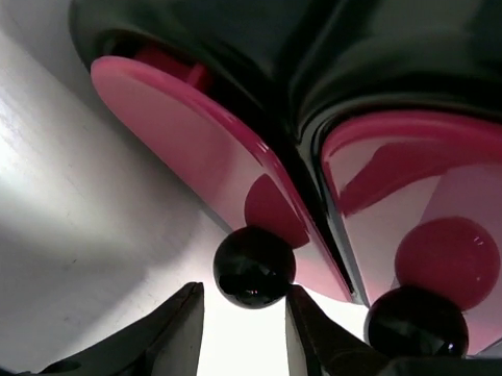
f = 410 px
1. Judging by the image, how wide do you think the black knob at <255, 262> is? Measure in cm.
Approximately 2.8 centimetres.
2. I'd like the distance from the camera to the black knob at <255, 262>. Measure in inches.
Approximately 5.3 inches.
